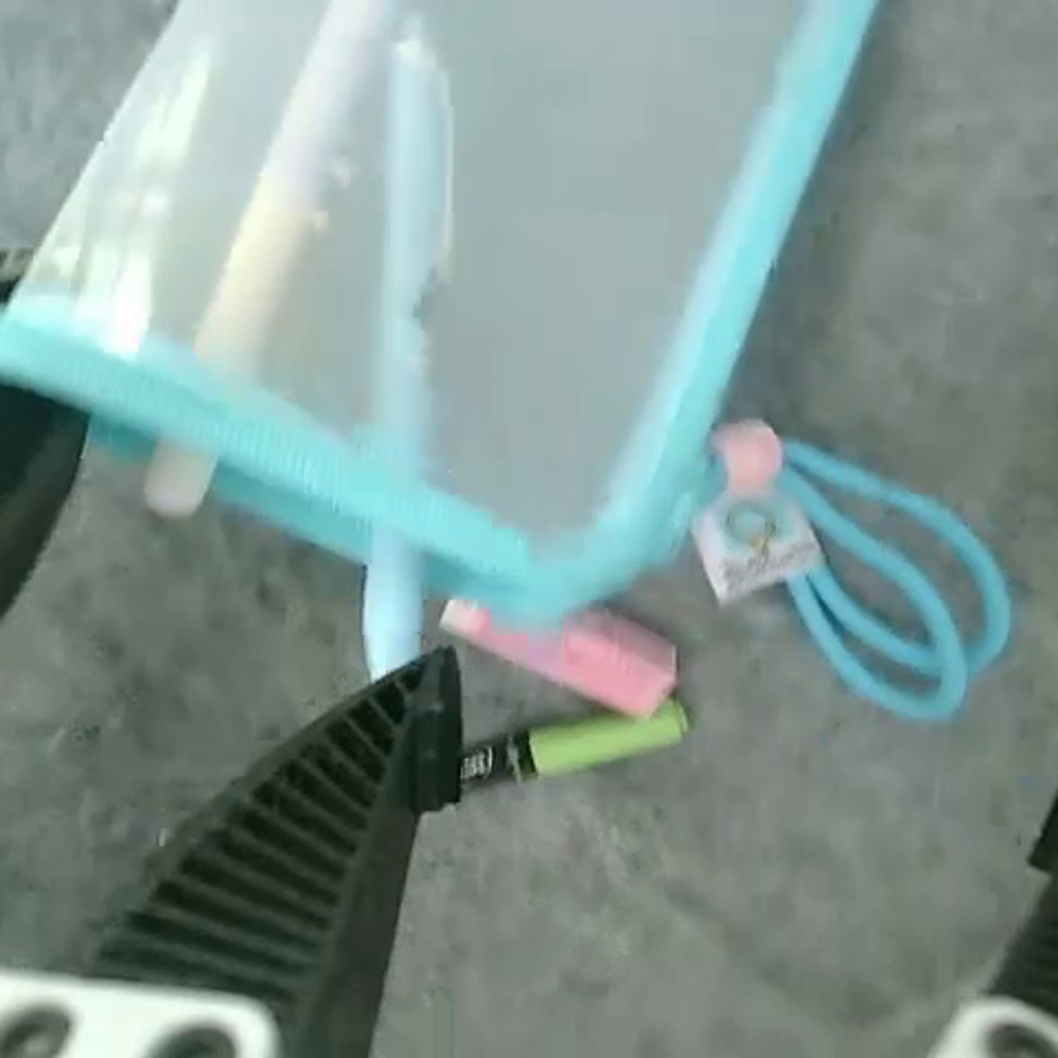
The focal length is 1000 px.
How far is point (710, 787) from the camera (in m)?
0.270
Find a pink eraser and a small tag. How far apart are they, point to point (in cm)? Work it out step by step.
Pink eraser: at (560, 649), depth ≈ 25.2 cm
Small tag: at (746, 538), depth ≈ 25.5 cm
Offset across the image ≈ 5.5 cm
Depth offset = 25.5 - 25.2 = 0.3 cm
Distance = √(offset across the image² + depth offset²) = √(5.5² + 0.3²) = 5.5 cm
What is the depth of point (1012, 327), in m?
0.254
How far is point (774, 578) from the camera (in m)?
0.259
